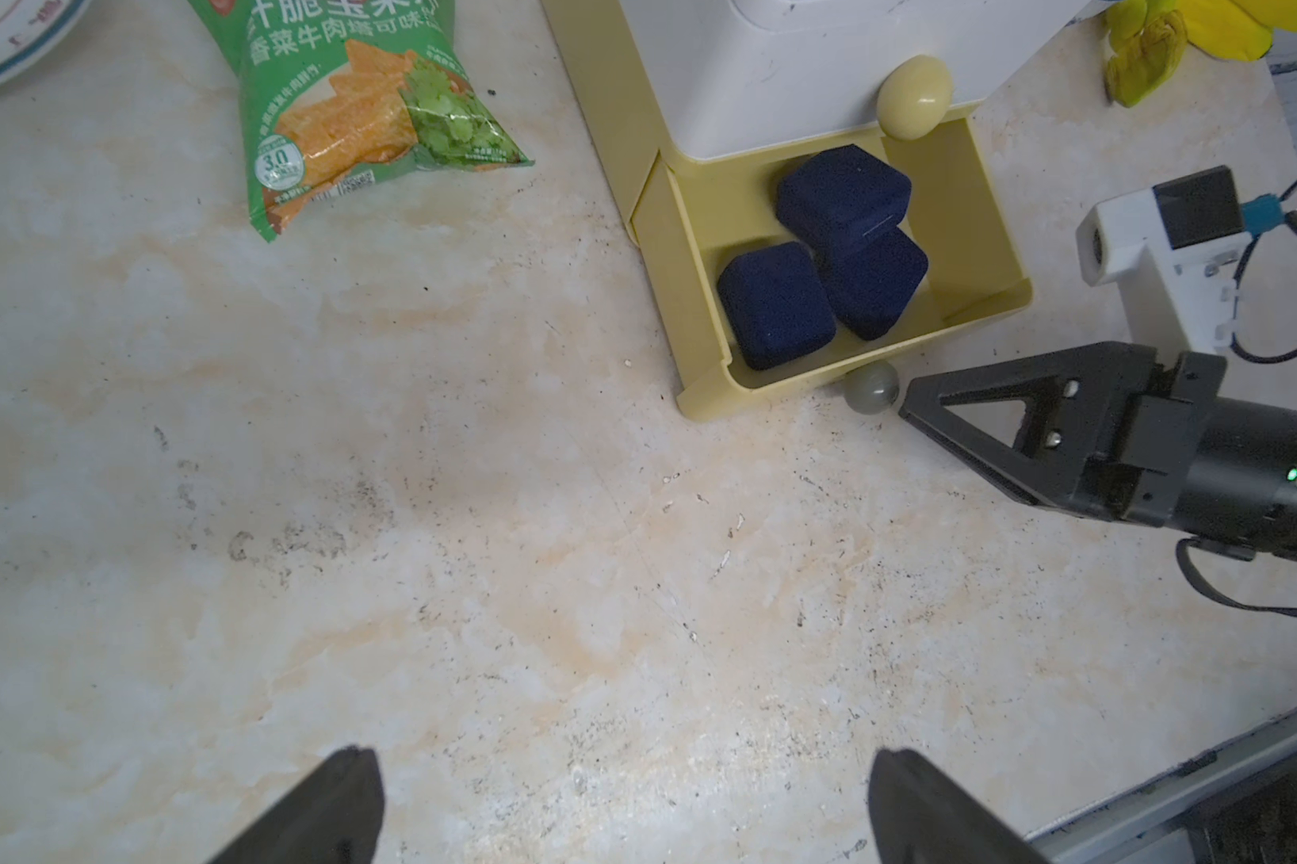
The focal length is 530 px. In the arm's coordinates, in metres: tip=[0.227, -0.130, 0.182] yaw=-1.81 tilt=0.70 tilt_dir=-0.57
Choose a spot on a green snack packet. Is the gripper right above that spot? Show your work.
Green snack packet: at (334, 33)
Spot straight below the gripper: (514, 642)
Offset right in the image ≈ -0.089 m
Offset up in the image ≈ 0.241 m
Image right, in the arm's axes = (cos(yaw), sin(yaw)) = (cos(-1.81), sin(-1.81)) = (-0.237, -0.972)
Image up, in the arm's axes = (-sin(yaw), cos(yaw)) = (0.972, -0.237)
Move = offset right * image right + offset up * image up = -0.089 * (-0.237, -0.972) + 0.241 * (0.972, -0.237) = (0.255, 0.029) m
Goal = tip + move = (0.227, -0.130) + (0.255, 0.029) = (0.482, -0.101) m
Length of the move = sqrt(0.255^2 + 0.029^2) = 0.257 m
Lined up (within 0.02 m)? 0.257 >= 0.02, so no
